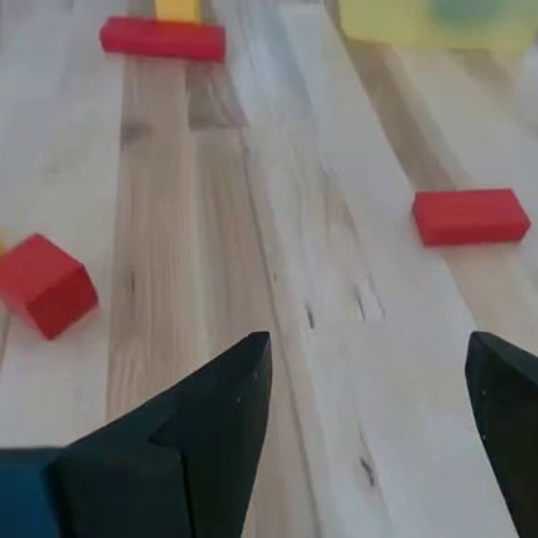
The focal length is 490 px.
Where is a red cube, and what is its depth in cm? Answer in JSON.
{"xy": [42, 284], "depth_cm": 20.3}
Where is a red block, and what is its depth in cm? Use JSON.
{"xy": [470, 217], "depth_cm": 27.4}
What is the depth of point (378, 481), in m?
0.196
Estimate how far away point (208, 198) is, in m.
0.286
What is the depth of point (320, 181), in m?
0.304
